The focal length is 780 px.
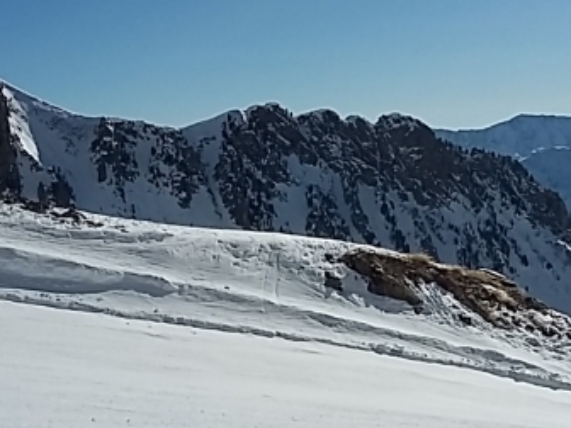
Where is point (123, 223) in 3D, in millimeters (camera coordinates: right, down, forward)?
(-6874, 387, 33261)

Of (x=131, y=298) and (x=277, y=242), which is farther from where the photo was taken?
(x=277, y=242)

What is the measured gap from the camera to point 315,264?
3221 centimetres

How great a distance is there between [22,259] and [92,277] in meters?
2.45

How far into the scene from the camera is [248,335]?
2325cm

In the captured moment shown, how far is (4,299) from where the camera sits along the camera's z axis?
22762 millimetres

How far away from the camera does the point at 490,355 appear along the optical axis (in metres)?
26.8

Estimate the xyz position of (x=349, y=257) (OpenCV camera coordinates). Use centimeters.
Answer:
(271, 183, 3320)

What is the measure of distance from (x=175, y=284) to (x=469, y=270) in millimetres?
16271

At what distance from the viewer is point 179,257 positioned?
29661mm

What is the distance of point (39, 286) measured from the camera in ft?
80.4

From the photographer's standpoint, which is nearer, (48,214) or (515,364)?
(515,364)

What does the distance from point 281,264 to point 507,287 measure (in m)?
12.1

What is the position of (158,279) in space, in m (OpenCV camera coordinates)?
(-4.22, 2.17, 26.29)

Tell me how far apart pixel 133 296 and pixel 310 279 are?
8.34 m

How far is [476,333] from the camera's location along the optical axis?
29.8 m

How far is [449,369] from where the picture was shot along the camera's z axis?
77.3ft

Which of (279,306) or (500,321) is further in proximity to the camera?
(500,321)

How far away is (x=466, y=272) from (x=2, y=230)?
2032cm

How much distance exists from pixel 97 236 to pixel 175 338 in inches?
446

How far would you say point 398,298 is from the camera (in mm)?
31170
